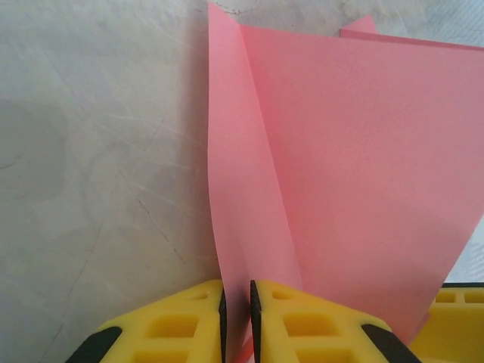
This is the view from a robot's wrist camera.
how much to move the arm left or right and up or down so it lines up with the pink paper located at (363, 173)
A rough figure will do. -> Right: 44 mm / up: 29 mm
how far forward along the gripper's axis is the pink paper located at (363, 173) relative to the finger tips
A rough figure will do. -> Roughly 29 mm
